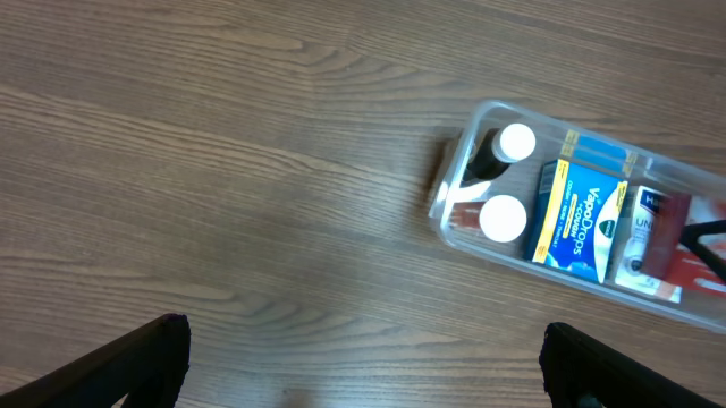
In image terms, is the box near <579, 215> left of the end effector? No.
How far forward, along the gripper's axis, is the bottles near <513, 144> from the tips of the jaws? Report lengths in cm. Tell me briefly. Around 21.7 centimeters to go.
Estimate how much forward motion is left before the fingertips draw level with the packet near <669, 243>. Report lengths in cm. Tell me briefly. 23.3 centimeters more.
